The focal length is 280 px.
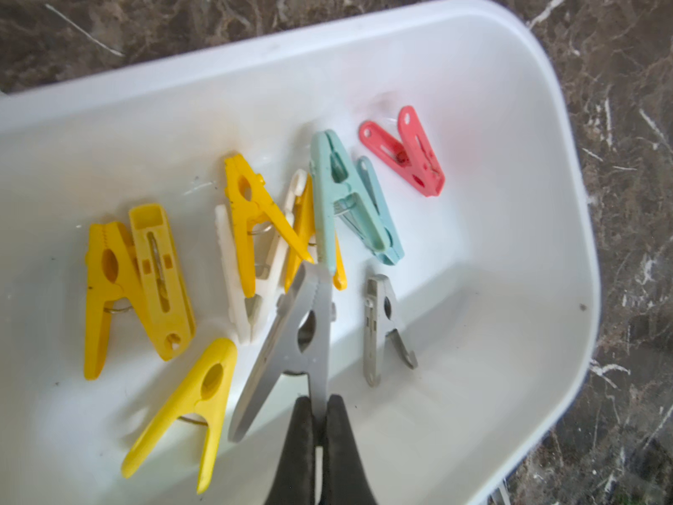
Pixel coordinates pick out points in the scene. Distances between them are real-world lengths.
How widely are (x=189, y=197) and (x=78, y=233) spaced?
43 mm

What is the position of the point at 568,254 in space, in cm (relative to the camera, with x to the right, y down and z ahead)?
(11.1, 0.1, 14.4)

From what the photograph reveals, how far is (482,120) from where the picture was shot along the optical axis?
0.15 m

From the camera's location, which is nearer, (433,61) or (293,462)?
(293,462)

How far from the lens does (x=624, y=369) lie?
28.9 centimetres

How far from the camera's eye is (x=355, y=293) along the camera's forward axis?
0.519ft

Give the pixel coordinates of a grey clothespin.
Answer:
[297, 345]

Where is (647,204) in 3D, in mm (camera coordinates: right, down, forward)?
(300, -43, 296)

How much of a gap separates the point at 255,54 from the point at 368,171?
0.09 m

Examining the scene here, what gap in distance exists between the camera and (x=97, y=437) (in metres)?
0.11

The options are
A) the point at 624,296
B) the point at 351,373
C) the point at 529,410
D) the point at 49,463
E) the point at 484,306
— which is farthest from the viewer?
the point at 624,296

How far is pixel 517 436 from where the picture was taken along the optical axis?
124 millimetres

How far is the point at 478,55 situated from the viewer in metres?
0.12

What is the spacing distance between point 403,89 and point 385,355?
13.4cm

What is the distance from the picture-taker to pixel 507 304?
0.17m

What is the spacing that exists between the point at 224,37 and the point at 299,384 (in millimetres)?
162

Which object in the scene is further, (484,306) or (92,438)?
(484,306)

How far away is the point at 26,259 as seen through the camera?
3.76 inches
